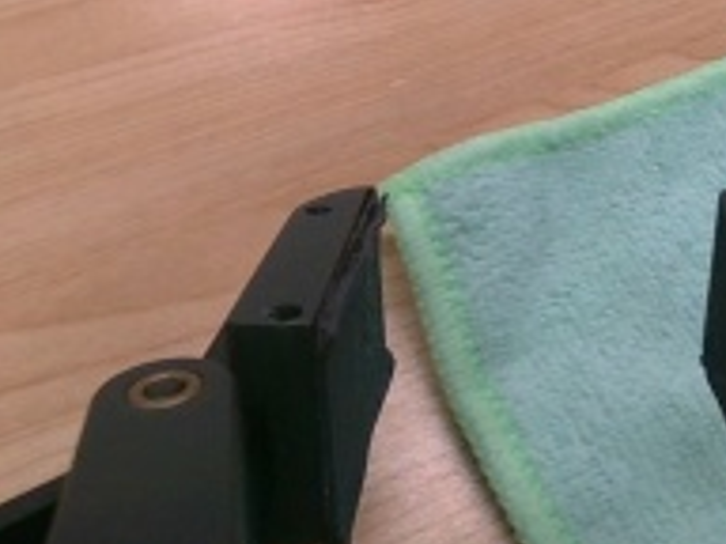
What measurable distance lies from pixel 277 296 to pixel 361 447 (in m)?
0.020

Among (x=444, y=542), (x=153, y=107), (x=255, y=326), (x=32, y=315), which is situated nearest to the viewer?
(x=255, y=326)

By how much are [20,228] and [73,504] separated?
0.103m

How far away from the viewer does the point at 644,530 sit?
0.127 meters

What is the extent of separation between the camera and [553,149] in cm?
15.7

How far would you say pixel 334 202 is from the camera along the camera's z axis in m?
0.105

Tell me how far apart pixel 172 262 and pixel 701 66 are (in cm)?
12.0

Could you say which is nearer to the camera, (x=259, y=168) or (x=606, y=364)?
(x=606, y=364)

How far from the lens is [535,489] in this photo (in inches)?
5.13

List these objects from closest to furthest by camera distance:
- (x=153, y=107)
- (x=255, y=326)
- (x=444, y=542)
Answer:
(x=255, y=326)
(x=444, y=542)
(x=153, y=107)

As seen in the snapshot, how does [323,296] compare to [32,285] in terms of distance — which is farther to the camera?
[32,285]

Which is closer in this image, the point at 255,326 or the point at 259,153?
the point at 255,326

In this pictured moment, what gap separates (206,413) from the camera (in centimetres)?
7.3

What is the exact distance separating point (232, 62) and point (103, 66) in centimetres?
2.5

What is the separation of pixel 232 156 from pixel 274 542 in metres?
0.096

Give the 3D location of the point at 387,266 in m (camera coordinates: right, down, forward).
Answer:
(0.005, -0.001, 0.148)

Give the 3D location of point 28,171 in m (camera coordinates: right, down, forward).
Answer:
(-0.060, -0.018, 0.162)

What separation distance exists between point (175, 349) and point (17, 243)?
0.118 ft

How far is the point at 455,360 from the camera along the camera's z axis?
13.9 cm

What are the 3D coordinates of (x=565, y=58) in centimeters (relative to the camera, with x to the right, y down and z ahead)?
(4.5, -4.7, 17.6)

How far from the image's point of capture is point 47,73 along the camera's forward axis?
0.571 feet

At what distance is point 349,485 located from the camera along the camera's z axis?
87 millimetres

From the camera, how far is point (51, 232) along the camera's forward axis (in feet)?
0.511
